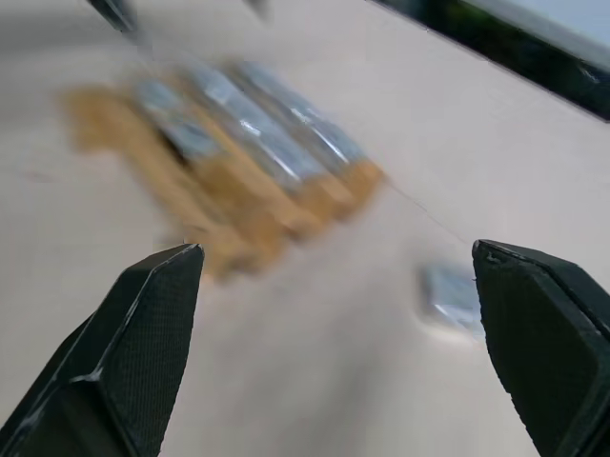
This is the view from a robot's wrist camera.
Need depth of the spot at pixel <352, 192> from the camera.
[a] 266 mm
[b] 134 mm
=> a
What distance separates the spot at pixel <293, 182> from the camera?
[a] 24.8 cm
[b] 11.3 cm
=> a
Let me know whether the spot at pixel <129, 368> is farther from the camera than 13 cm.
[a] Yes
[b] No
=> b
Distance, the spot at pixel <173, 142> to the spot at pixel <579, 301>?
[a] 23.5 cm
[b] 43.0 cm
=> a
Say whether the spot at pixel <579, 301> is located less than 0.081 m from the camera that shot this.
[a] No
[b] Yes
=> b
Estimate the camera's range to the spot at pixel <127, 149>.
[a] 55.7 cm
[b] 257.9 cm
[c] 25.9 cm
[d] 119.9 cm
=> c
